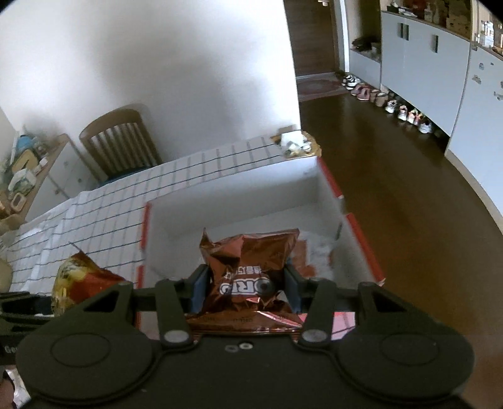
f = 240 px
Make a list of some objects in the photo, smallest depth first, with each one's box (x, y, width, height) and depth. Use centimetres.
- white cardboard box: [138, 157, 246, 182]; 38.8 cm
- brown wooden chair: [79, 108, 83, 72]; 110.3 cm
- shoe: [418, 117, 15, 17]; 146.6 cm
- shoe: [406, 109, 13, 15]; 158.5 cm
- shoe: [398, 105, 10, 16]; 163.7 cm
- shoe: [385, 100, 13, 13]; 173.9 cm
- shoe: [375, 92, 14, 15]; 180.3 cm
- shoe: [357, 87, 14, 14]; 196.5 cm
- wooden door: [284, 0, 55, 76]; 204.6 cm
- shoe: [346, 77, 16, 13]; 209.1 cm
- door mat: [297, 73, 51, 29]; 228.1 cm

